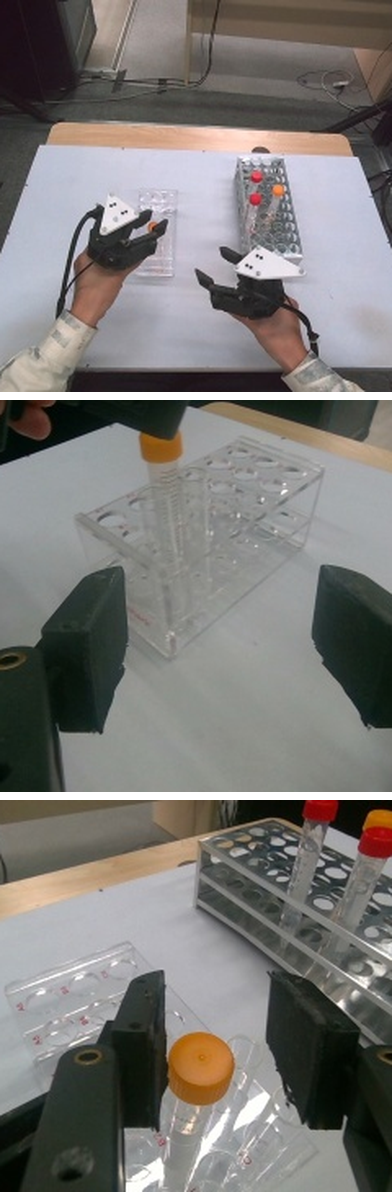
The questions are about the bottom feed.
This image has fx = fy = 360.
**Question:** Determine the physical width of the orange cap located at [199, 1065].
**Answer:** 20 millimeters

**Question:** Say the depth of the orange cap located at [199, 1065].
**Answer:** 107 millimeters

